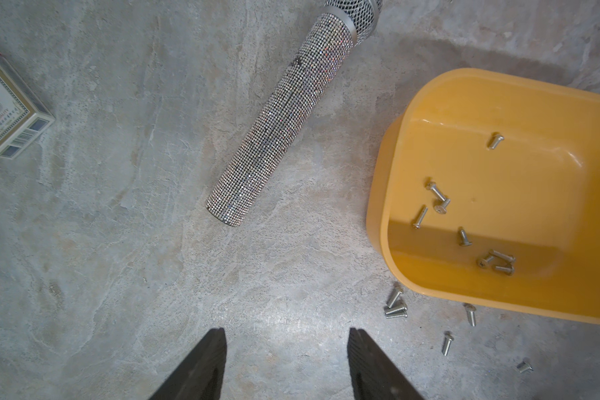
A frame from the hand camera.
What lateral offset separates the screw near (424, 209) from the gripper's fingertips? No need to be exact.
Right 14 centimetres.
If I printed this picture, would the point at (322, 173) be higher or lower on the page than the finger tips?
Higher.
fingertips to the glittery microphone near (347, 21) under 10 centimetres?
No.
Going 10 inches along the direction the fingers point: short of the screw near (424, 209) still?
No.
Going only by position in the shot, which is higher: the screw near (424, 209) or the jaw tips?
The screw near (424, 209).
